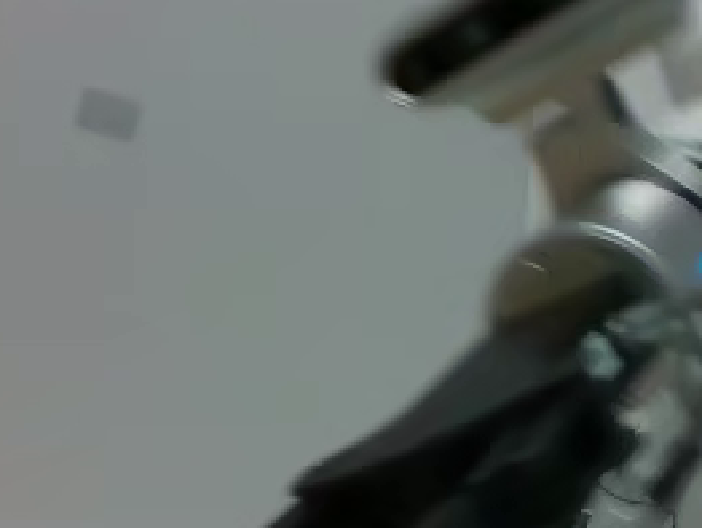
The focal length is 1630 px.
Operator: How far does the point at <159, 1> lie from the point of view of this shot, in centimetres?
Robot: 79.3 cm
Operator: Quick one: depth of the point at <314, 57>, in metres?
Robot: 0.787 m
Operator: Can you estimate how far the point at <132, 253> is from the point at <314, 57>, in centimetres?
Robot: 13.0 cm
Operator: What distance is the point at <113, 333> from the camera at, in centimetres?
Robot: 80.4 cm
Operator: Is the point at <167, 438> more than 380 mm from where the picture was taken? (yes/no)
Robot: yes
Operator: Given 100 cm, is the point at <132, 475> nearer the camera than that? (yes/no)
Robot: yes
